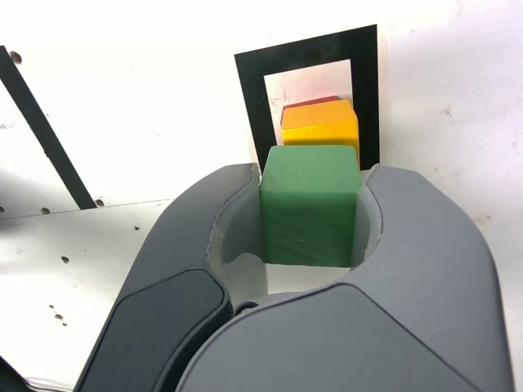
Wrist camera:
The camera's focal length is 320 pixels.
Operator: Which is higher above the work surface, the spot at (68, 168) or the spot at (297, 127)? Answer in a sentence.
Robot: The spot at (297, 127) is higher.
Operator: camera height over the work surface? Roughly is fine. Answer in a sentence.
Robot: The camera is at 0.24 meters.
